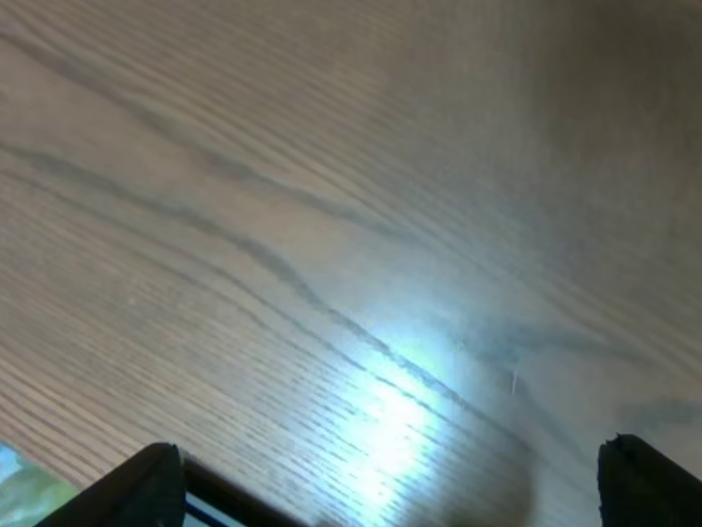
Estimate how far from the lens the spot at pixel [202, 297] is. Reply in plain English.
Looks like 381 millimetres.
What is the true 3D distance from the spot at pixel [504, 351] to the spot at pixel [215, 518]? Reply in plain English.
Approximately 213 millimetres.
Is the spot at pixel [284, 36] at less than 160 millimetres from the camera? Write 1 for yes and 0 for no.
0
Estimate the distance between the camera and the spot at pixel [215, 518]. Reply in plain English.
The depth is 380 millimetres.
